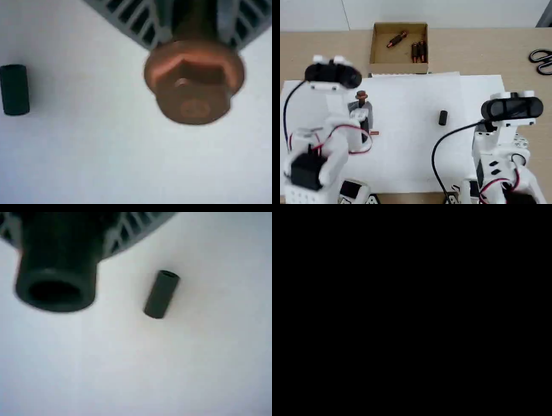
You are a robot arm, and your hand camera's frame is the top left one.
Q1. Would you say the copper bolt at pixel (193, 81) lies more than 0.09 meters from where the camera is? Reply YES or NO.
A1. NO

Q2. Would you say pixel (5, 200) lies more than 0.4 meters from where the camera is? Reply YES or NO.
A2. NO

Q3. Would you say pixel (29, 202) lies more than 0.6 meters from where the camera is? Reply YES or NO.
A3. NO

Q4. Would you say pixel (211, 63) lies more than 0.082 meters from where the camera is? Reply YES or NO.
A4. NO

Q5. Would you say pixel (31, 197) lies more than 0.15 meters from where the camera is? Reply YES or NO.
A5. YES

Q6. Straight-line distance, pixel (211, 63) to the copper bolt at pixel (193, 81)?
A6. roughly 0.010 meters

